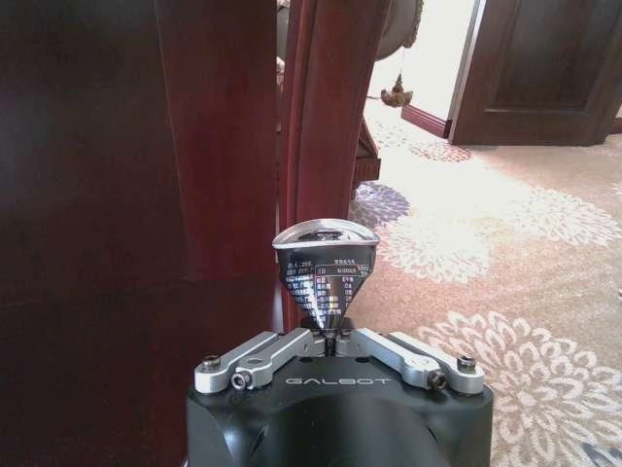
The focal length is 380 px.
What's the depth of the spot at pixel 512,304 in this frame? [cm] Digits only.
86.6
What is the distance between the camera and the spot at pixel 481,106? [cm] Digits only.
176.1
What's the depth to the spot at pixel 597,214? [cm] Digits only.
127.5
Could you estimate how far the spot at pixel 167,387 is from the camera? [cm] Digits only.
58.2
